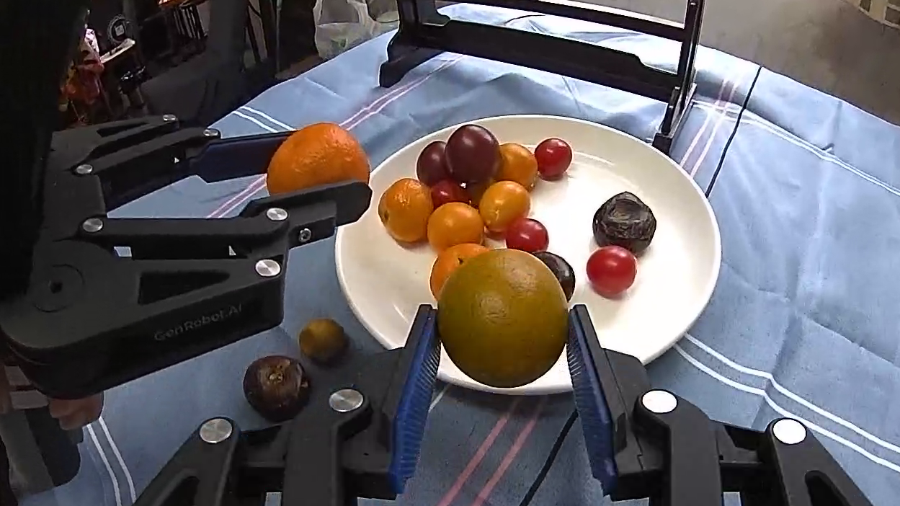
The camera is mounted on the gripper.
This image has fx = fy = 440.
width of the greenish-orange citrus?
3.5 centimetres
